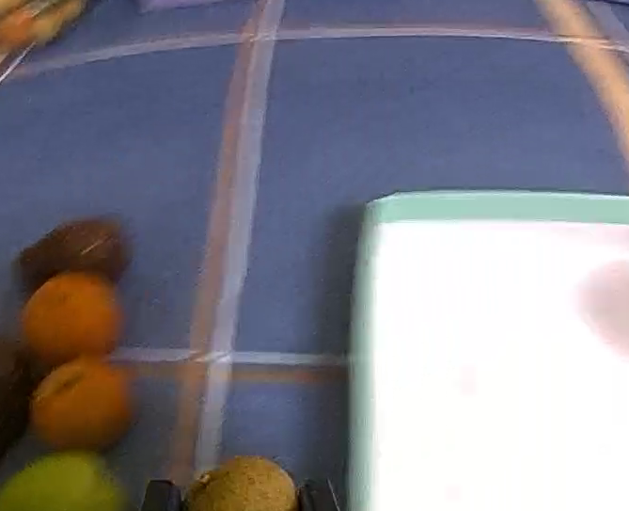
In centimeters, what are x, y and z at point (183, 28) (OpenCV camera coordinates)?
(-8.6, -16.3, 37.9)

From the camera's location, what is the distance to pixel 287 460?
19.0 centimetres

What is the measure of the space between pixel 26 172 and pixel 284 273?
172 millimetres

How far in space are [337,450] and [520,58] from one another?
0.26 meters

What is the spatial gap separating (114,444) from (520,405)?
15.1cm

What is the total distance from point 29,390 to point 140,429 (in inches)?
1.85

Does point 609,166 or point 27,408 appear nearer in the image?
point 27,408

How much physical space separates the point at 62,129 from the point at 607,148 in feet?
1.00

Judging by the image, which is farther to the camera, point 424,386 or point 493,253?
point 493,253

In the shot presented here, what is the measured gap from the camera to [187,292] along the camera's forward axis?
238mm

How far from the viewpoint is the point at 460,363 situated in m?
0.20

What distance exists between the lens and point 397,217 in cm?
22.3

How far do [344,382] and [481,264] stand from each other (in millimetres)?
76

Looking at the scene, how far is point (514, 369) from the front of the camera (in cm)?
20.2

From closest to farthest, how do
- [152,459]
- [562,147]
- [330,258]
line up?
[152,459] < [330,258] < [562,147]

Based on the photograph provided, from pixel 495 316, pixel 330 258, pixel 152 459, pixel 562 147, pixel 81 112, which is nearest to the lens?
pixel 152 459

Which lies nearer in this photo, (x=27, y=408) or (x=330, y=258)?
(x=27, y=408)

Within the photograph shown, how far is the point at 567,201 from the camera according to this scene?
8.56 inches

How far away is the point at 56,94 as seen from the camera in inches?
13.69

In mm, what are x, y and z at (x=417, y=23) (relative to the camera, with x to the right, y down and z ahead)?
(70, -152, 352)

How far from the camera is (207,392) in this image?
0.21 m

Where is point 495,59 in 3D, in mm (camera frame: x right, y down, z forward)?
(110, -118, 320)

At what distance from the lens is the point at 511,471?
17.9 cm
